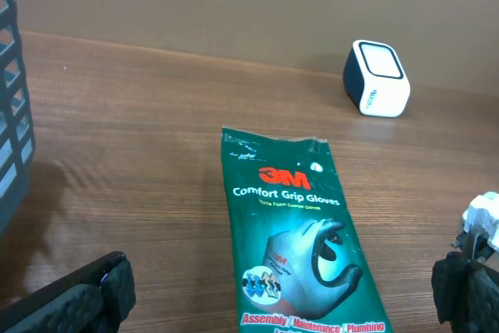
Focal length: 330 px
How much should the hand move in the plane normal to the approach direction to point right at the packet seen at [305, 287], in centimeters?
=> 1.4 cm to the right; 12.9 cm down
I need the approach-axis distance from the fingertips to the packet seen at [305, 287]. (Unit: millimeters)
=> ~108 mm
